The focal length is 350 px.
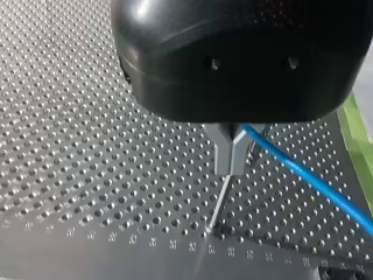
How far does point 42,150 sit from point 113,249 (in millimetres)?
153

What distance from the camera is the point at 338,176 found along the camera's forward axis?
456mm

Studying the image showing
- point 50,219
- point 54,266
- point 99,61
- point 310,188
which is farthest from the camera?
point 99,61

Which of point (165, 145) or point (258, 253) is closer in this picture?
point (258, 253)

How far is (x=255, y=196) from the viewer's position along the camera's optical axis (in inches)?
16.32

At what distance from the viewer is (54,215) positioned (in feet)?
1.180

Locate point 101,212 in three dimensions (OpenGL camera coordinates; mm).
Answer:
(-87, -76, -370)

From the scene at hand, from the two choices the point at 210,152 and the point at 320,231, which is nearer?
the point at 320,231

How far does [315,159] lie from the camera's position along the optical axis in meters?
0.474

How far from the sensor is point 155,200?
0.390 metres

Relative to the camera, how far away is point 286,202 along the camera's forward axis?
1.368 ft

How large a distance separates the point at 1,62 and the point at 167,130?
0.263 metres

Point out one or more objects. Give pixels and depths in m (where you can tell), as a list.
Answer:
- thin upright post [218,206]: 0.344 m
- blue cable [327,192]

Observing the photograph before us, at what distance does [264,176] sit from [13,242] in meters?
0.281

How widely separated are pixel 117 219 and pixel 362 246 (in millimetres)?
270

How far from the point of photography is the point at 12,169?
1.298 feet

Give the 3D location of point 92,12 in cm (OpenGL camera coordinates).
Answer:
(-17.4, 23.7, -67.7)

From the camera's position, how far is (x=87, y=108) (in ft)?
1.587
